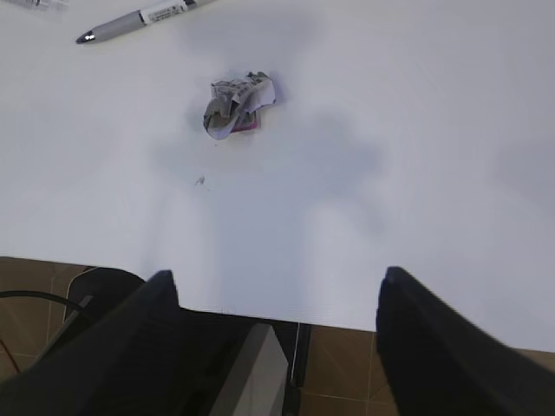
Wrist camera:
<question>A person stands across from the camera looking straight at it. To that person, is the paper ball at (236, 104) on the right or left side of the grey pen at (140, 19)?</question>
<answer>Left.</answer>
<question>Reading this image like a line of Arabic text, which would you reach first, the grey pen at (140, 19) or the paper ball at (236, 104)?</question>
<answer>The paper ball.</answer>
